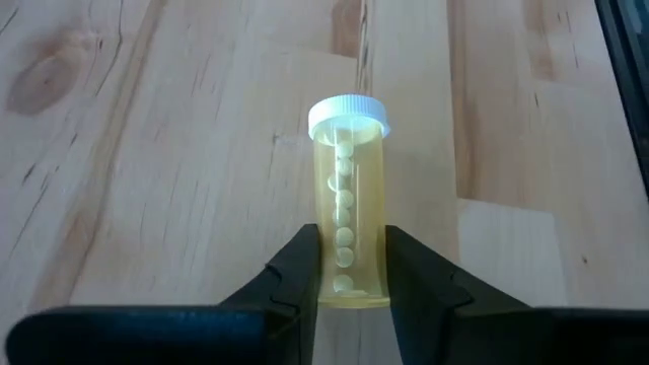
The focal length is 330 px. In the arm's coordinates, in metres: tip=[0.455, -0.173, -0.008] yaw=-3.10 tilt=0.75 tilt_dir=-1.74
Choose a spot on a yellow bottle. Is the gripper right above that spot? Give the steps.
Yellow bottle: at (353, 219)
Going straight down, the gripper lands at: (357, 242)
Offset right in the picture ≈ -0.006 m
Offset up in the picture ≈ 0.003 m
Picture right, in the arm's axes = (cos(yaw), sin(yaw)) = (cos(-3.10), sin(-3.10)) = (-0.999, -0.042)
Picture up, in the arm's axes = (-sin(yaw), cos(yaw)) = (0.042, -0.999)
Move = offset right × picture right + offset up × picture up = -0.006 × (-0.999, -0.042) + 0.003 × (0.042, -0.999) = (0.006, -0.003) m
Goal = tip + move = (0.455, -0.173) + (0.006, -0.003) = (0.461, -0.176) m
Distance to move = √(0.006² + (-0.003)²) = 0.007 m
Lined up (within 0.02 m)? 0.007 < 0.02, so yes
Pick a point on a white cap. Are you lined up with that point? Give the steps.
White cap: at (348, 116)
Going straight down, the gripper lands at: (357, 242)
Offset right in the picture ≈ -0.008 m
Offset up in the picture ≈ 0.032 m
Picture right, in the arm's axes = (cos(yaw), sin(yaw)) = (cos(-3.10), sin(-3.10)) = (-0.999, -0.042)
Picture up, in the arm's axes = (-sin(yaw), cos(yaw)) = (0.042, -0.999)
Move = offset right × picture right + offset up × picture up = -0.008 × (-0.999, -0.042) + 0.032 × (0.042, -0.999) = (0.009, -0.032) m
Goal = tip + move = (0.455, -0.173) + (0.009, -0.032) = (0.464, -0.205) m
Distance to move = √(0.009² + (-0.032)²) = 0.033 m
Lined up (within 0.02 m)? 0.033 ≥ 0.02, so no
